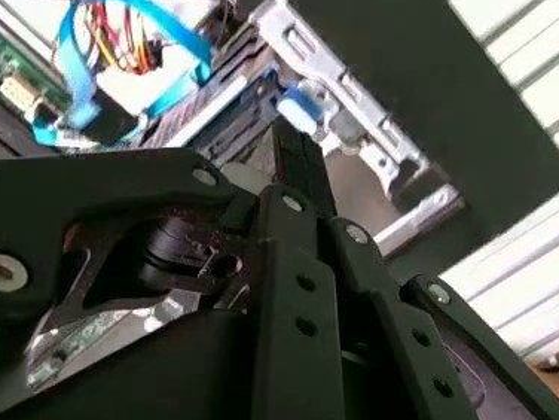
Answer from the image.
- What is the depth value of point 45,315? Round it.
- 3 inches
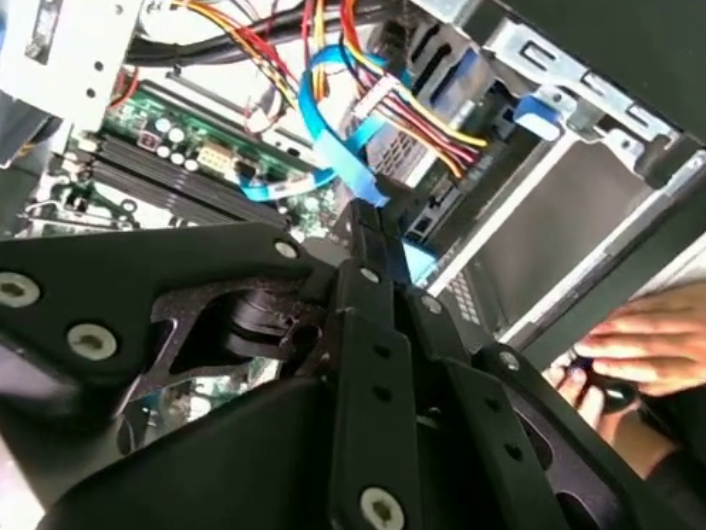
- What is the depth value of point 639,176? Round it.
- 9 inches
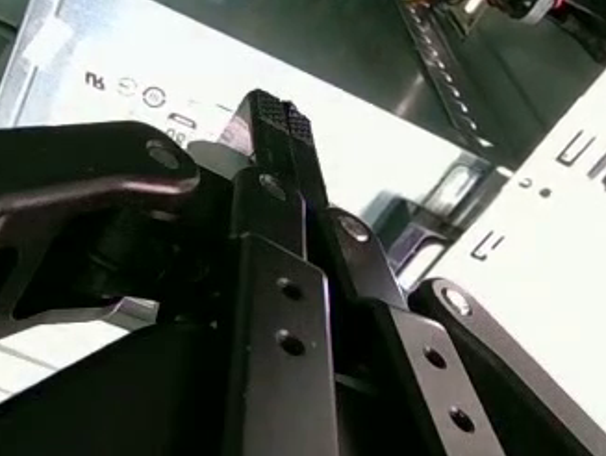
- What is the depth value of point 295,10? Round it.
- 10 inches
